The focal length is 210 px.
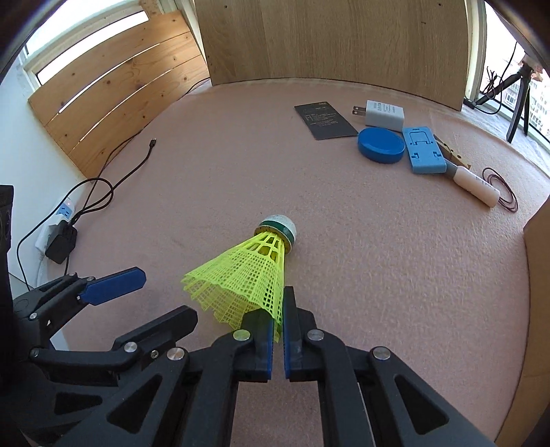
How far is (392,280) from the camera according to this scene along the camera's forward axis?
0.125 meters

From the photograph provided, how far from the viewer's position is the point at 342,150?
0.194m

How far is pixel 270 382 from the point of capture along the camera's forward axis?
10.9 centimetres

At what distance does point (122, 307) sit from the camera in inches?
6.13

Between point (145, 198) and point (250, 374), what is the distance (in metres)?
0.245

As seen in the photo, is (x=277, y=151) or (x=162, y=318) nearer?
(x=162, y=318)

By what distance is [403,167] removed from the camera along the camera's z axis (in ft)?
0.556

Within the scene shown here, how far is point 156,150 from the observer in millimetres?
288

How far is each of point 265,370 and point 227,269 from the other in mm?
64

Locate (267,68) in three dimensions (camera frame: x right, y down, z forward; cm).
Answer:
(-1.6, -35.4, 33.7)

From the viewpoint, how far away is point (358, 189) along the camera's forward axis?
0.545 ft

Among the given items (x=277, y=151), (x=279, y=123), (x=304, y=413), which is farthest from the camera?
(x=279, y=123)

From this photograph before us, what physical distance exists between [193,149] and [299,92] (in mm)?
196

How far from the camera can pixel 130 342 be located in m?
0.071

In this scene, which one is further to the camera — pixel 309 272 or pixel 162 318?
pixel 309 272

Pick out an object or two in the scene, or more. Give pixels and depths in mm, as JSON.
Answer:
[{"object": "blue lid", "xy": [380, 144], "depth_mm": 174}, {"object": "pink mat", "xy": [378, 275], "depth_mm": 129}, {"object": "yellow shuttlecock", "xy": [248, 275], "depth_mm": 114}]

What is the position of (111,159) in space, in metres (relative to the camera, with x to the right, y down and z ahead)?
(-0.360, -0.173, 0.336)

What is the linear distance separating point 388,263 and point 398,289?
2.0 cm
